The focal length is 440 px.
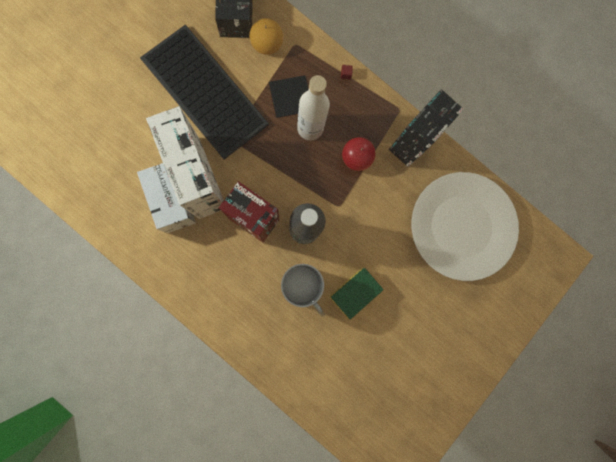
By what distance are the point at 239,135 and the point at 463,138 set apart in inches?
50.75

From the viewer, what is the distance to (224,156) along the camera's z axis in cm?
97.9

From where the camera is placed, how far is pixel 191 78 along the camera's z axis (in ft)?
3.252

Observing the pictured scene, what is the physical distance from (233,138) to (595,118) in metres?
1.797

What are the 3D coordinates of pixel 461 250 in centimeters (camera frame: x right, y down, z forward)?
(34.7, 4.4, 99.7)

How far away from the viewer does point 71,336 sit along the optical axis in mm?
1769

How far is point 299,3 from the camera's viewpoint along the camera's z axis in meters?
1.972

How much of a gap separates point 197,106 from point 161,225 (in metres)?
0.287

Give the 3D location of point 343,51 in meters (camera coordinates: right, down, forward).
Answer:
(0.082, -0.421, 1.037)

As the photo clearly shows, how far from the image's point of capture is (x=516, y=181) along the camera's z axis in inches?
76.21

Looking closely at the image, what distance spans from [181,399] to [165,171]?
1.193m

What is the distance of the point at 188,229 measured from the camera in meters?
0.974

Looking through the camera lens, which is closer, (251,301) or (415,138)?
(415,138)

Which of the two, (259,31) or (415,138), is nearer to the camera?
(415,138)

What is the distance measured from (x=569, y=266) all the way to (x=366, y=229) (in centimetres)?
47.6

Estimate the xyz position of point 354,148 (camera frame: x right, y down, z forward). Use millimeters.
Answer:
(100, -176, 944)

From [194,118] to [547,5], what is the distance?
6.199 feet

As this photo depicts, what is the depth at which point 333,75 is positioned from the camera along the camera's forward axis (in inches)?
40.45

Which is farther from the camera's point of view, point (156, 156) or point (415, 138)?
point (156, 156)

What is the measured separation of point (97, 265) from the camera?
1804 mm

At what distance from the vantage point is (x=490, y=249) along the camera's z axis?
39.28 inches
